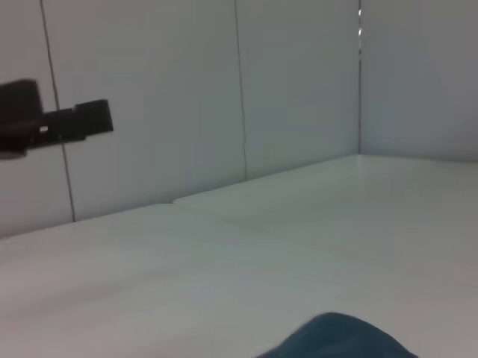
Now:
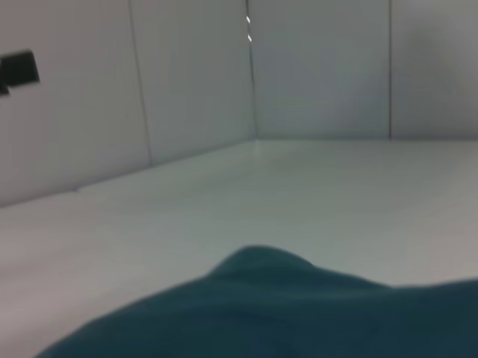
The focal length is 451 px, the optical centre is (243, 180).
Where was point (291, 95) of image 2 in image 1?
[401, 109]
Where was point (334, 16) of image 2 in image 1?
[457, 24]
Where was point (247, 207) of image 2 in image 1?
[339, 245]
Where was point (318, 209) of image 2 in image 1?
[422, 259]
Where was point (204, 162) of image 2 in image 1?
[299, 178]
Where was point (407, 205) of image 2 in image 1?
out of view
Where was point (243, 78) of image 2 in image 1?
[348, 88]
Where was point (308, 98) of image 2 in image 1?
[420, 112]
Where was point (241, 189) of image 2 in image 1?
[335, 219]
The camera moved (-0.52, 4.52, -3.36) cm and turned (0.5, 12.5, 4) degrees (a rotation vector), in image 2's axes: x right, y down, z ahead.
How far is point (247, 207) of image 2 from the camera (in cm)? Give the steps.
Same point in image 1: (339, 245)
Lens distortion: small
Corrected for the turn = (339, 245) rotated by (-0.5, -12.5, -4) degrees = (244, 244)
Shift in y = 244 − 207 = 37 px
Pixels from centre = 244 − 180 = 64 px
Depth = (focal length × move down − pixels from centre × move ahead) ÷ shift = (451 × 4.52 − 64 × (-3.36)) ÷ 37 = (2038.52 − (-215.04)) ÷ 37 = 2253.56 ÷ 37 = 60.9 cm
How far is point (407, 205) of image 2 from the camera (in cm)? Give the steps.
Same point in image 1: out of view, so can't triangulate
Estimated depth ≈ 55.2 cm
